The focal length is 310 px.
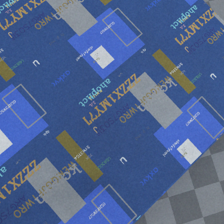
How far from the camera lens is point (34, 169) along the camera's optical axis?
0.131 meters

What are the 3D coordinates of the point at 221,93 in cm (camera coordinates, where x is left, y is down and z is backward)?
(-5.1, -0.9, -14.3)

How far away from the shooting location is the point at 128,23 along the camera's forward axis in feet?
0.481

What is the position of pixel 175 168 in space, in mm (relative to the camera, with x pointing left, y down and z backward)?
(-28, 25, -135)

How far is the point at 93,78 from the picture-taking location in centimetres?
14.0

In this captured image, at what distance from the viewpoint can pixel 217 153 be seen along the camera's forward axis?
16.0 centimetres

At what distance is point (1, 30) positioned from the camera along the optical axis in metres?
0.141

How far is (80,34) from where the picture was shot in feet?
0.471

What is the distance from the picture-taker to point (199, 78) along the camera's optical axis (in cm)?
14.4

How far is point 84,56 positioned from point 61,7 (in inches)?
1.03

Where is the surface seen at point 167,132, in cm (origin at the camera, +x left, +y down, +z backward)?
(-2.5, 0.9, -13.8)

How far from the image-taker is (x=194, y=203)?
0.155 meters

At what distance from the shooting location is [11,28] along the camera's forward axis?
0.142 metres
